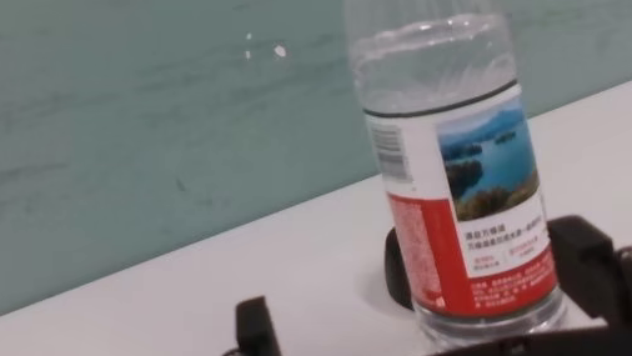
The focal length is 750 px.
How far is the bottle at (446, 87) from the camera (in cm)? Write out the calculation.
Actual span ~ 5.9 cm
Opposite edges: (363, 104), (515, 74)
Span in the image = sqrt((515 - 363)**2 + (104 - 74)**2) = 155 px
Distance from the camera = focal length * actual span / span in the image = 750 * 5.9 / 155 = 28.5 cm
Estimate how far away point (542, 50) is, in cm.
65.5
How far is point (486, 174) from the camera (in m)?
0.289
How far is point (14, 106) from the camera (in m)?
0.531
